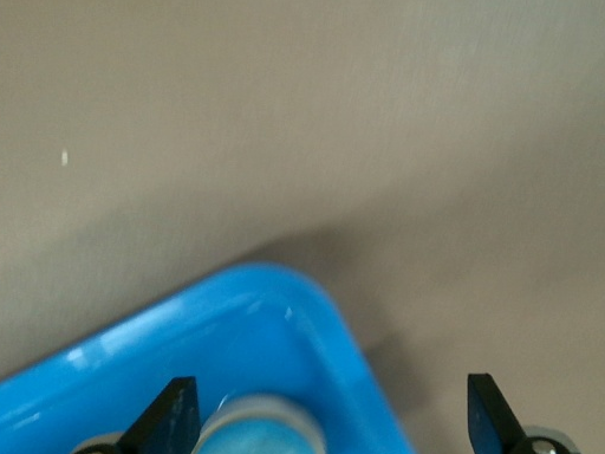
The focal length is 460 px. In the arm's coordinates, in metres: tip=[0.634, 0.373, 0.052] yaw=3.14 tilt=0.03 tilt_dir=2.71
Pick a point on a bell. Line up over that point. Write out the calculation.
Bell: at (258, 452)
Where the gripper would land: (334, 353)
Gap right in the image ~ -0.034 m
Gap up in the image ~ -0.043 m
Image right, in the arm's axes = (cos(yaw), sin(yaw)) = (cos(3.14), sin(3.14)) = (-1.000, 0.002)
Image up, in the arm's axes = (-sin(yaw), cos(yaw)) = (-0.002, -1.000)
Move = gap right * image right + gap up * image up = -0.034 * (-1.000, 0.002) + (-0.043) * (-0.002, -1.000) = (0.034, 0.043) m
Target = tip + move = (0.634, 0.373) + (0.034, 0.043) = (0.668, 0.416) m
Length of the move = sqrt(0.034**2 + 0.043**2) = 0.055 m
Lined up to begin with (within 0.02 m)? 0.055 >= 0.02, so no
